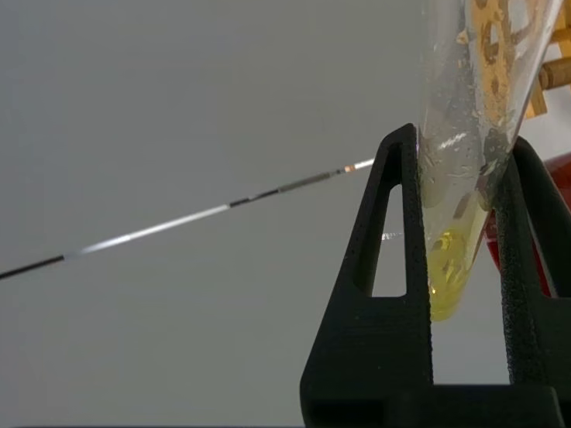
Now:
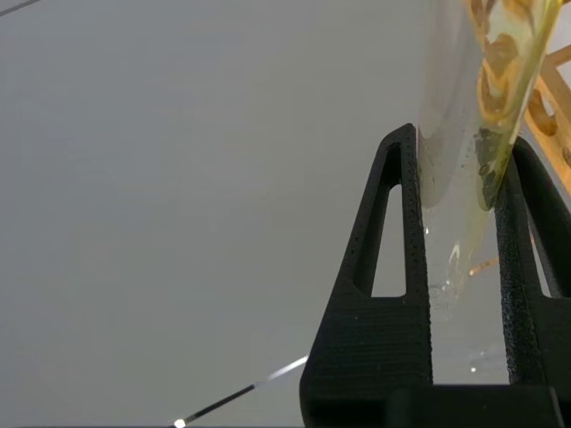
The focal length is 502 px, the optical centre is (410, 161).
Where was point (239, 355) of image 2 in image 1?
[127, 204]
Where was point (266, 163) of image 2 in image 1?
[180, 16]
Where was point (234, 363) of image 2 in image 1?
[120, 210]
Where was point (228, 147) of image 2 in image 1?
out of view
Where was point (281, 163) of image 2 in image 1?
[197, 21]
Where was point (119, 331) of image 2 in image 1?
out of view
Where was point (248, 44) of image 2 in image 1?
out of view
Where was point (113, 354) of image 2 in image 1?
out of view
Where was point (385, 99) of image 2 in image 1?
out of view
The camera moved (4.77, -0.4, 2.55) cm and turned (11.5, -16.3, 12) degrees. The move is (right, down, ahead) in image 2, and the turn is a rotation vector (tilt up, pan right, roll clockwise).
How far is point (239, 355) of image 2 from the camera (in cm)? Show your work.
Match in image 1: (127, 204)
Lens distortion: small
With the camera's turn undone = (127, 204) rotated by (-11.5, 16.3, -12) degrees = (308, 339)
Shift in x = 308 - 239 = 69 px
Pixels from centre = 308 - 410 = -102 px
Depth = (focal length × move right - pixels from centre × move ahead) / shift = (502 × 4.77 - (-102) × 2.55) / 69 = (2394.54 - (-260.1)) / 69 = 2654.64 / 69 = 38.5 cm
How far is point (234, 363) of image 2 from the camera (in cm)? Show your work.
Match in image 1: (120, 210)
Lens distortion: small
With the camera's turn undone = (120, 210) rotated by (-11.5, 16.3, -12) degrees = (303, 346)
Shift in x = 303 - 234 = 69 px
Pixels from centre = 303 - 410 = -107 px
Depth = (focal length × move right - pixels from centre × move ahead) / shift = (502 × 4.77 - (-107) × 2.55) / 69 = (2394.54 - (-272.85)) / 69 = 2667.39 / 69 = 38.7 cm
